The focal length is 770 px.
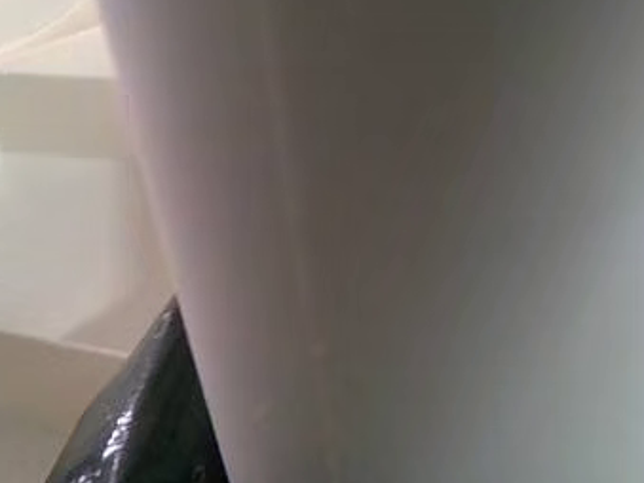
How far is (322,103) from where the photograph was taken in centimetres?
5.0

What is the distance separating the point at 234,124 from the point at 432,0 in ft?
0.06

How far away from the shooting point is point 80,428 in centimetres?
6.7

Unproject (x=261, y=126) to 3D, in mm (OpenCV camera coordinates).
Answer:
(-4, -8, 53)

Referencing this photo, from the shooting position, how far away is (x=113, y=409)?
0.218ft

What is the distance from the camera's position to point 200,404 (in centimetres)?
6.5

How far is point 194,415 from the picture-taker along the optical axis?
0.211 feet

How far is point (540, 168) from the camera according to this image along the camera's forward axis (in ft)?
0.16

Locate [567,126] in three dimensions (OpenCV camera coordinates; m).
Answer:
(0.015, -0.007, 0.047)

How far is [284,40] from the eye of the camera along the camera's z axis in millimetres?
49

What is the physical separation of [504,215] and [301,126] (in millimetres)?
15

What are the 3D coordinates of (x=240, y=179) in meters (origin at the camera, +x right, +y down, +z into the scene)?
(-0.006, -0.005, 0.056)

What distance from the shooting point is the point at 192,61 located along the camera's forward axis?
0.05m

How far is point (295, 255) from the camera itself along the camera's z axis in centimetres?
5.6
